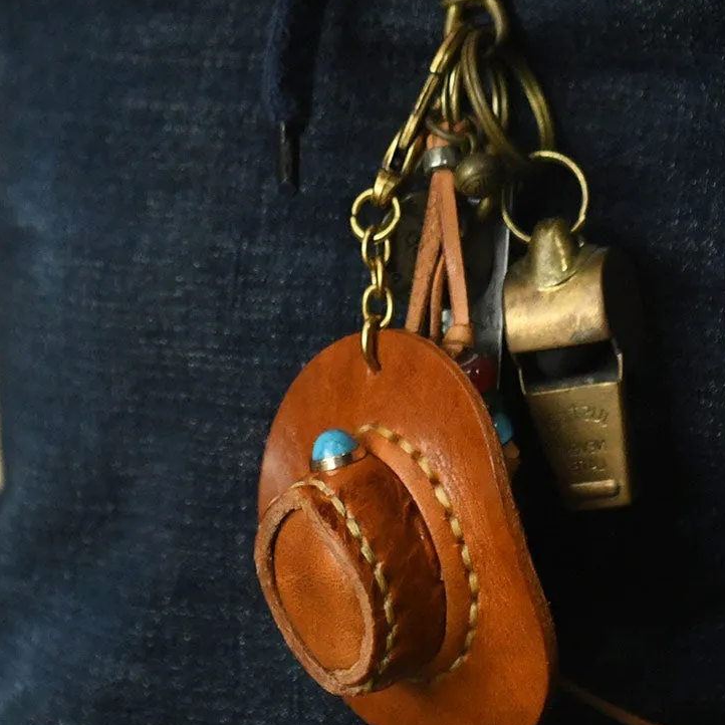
Q: Taking depth into account, what's the distance between the brass hardware near (574, 359) and the brass key ring near (492, 108), in inches? A rough figure will do. Use a full sentence.
A: The straight-line distance between the brass hardware near (574, 359) and the brass key ring near (492, 108) is 2 inches.
Q: is the hat brim near (461, 533) closer than 20 inches to the camera
A: Yes.
Q: Find the distance between the brass hardware near (574, 359) and the camera. In inches, please. A rough figure will do. Use a full sentence.
A: The distance between the lens and the brass hardware near (574, 359) is 12 inches.
Q: At what distance from the camera does the brass key ring near (492, 108) appear, in inches? A rough figure will do. Use a full sentence.
A: Measured from the camera, the brass key ring near (492, 108) is 12 inches away.
Q: Say the depth of point (713, 342). In inches, please. A rough figure will do. Use a full sentence.
A: The scene depth at point (713, 342) is 13 inches.
Q: Between point (705, 664) and point (671, 415), how far is it, in inches? A rough figure will do. Use a full sentence.
A: The distance of point (671, 415) from point (705, 664) is about 2 inches.
Q: Find the distance between point (705, 664) and the camera. In inches, please. A rough figure will do. Use a full sentence.
A: From where the picture was taken, point (705, 664) is about 13 inches away.
Q: How far into the scene is point (82, 673), counting from the camera, in inches? A rough figure will do. Use a full sentence.
A: The range from the camera to point (82, 673) is 14 inches.
